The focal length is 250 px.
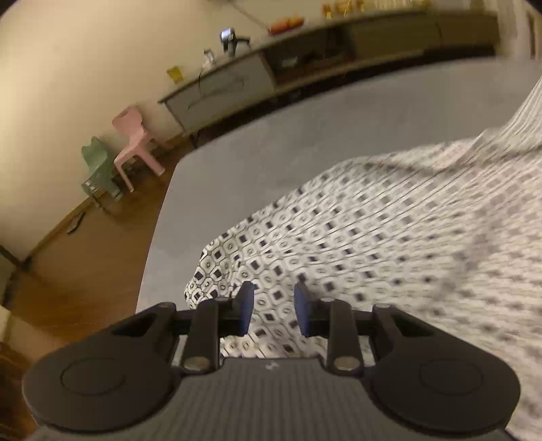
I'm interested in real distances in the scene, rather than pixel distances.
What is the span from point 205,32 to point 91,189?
1444 millimetres

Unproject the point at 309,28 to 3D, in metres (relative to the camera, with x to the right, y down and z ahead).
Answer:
(0.186, -1.070, 1.001)

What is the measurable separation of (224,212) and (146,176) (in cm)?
169.8

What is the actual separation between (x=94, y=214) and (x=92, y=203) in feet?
0.811

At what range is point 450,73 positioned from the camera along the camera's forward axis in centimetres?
30.2

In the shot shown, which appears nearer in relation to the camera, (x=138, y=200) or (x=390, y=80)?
(x=390, y=80)

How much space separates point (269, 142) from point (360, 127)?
13.8 centimetres

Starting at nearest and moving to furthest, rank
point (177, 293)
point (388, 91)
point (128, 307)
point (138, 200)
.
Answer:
point (177, 293) < point (388, 91) < point (128, 307) < point (138, 200)

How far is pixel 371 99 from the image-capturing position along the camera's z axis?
335 millimetres

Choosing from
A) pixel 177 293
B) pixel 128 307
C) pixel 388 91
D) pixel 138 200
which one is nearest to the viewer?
pixel 177 293

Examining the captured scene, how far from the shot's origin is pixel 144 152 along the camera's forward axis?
148.8cm

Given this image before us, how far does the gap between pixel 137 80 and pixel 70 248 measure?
1572mm

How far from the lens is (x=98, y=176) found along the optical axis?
5.054 feet

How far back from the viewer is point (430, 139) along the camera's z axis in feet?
0.811

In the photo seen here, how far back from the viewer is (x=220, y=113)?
4.289ft

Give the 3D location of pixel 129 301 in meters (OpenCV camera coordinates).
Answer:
(-0.700, 0.334, 1.052)

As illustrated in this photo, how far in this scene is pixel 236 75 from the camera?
44.99 inches

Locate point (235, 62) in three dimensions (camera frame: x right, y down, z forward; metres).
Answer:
(-0.198, -0.875, 1.085)

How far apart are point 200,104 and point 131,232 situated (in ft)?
2.807

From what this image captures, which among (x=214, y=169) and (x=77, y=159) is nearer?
(x=214, y=169)

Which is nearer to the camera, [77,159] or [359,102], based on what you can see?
[359,102]

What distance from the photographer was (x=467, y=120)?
0.238 metres

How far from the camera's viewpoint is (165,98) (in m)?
1.197
